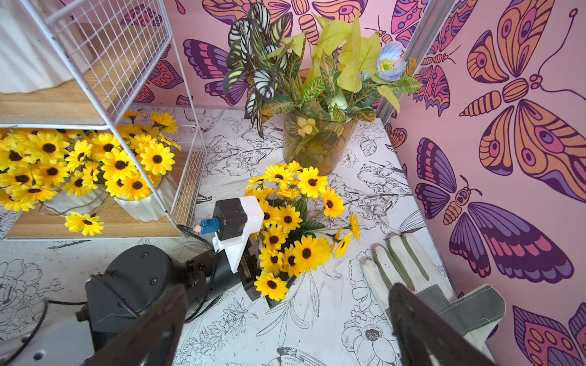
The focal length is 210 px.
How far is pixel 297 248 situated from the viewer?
0.266 m

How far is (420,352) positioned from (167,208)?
342mm

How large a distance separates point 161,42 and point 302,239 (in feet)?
1.020

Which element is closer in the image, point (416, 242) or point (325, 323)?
point (325, 323)

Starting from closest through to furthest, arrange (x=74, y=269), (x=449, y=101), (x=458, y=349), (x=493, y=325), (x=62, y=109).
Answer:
(x=458, y=349) < (x=62, y=109) < (x=493, y=325) < (x=74, y=269) < (x=449, y=101)

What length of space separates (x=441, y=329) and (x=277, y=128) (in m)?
0.541

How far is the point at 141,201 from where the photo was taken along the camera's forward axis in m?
0.327

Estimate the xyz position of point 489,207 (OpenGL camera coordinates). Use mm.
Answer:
(345, -44, -351)

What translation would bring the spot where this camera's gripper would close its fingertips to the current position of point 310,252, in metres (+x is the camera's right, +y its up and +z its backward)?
(0.030, -0.040, -0.176)

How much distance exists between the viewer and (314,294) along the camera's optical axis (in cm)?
35.1

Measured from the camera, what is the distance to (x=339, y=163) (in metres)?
0.519

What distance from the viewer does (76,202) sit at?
1.147 feet

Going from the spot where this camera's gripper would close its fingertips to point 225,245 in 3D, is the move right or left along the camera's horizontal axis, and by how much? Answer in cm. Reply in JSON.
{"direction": "left", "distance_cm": 6.6}

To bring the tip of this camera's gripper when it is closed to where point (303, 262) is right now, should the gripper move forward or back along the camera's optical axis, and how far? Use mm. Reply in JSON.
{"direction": "forward", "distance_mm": 172}

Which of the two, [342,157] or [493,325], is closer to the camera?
[493,325]

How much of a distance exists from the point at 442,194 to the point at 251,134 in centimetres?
46.8

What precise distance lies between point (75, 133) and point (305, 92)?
1.045 ft

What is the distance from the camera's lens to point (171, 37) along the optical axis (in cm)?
30.5

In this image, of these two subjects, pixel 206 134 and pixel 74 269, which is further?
pixel 206 134

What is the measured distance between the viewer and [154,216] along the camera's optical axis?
36.9 centimetres

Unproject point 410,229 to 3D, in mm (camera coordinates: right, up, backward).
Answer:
(258, -99, -432)

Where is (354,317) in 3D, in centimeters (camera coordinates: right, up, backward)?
(10.9, -21.1, -33.7)

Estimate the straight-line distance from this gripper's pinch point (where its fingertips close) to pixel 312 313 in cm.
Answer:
28.7

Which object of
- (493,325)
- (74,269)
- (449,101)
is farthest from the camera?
(449,101)

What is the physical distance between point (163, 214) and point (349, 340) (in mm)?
374

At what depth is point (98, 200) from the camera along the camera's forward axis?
38.6 cm

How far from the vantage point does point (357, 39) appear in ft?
1.081
